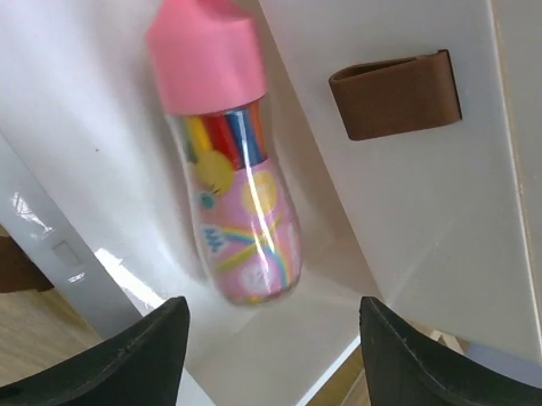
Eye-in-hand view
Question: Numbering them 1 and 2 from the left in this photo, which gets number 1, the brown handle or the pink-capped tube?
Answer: The pink-capped tube.

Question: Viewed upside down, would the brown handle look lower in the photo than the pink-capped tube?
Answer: Yes.

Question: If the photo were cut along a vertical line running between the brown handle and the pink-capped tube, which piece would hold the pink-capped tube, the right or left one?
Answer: Left.

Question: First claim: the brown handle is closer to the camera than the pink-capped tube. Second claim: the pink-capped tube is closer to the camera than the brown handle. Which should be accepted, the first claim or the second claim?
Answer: The first claim.

